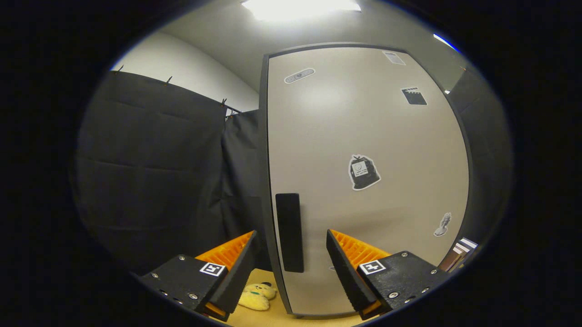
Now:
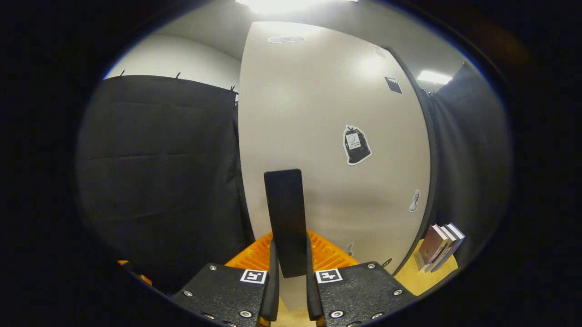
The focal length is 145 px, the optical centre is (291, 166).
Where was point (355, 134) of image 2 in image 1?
[362, 162]
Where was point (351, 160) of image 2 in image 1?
[356, 186]
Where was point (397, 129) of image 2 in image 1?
[398, 157]
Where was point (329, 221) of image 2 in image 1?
hidden
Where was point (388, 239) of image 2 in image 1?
hidden
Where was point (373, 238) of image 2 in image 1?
hidden
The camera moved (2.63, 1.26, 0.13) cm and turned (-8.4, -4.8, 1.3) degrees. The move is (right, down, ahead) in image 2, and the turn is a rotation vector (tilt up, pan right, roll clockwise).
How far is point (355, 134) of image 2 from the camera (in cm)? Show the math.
In image 1: (362, 162)
Lens distortion: too large to triangulate
Estimated depth ~ 15.3 cm
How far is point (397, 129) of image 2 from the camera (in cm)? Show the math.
In image 1: (398, 157)
Lens distortion: too large to triangulate
Estimated depth ~ 14.6 cm
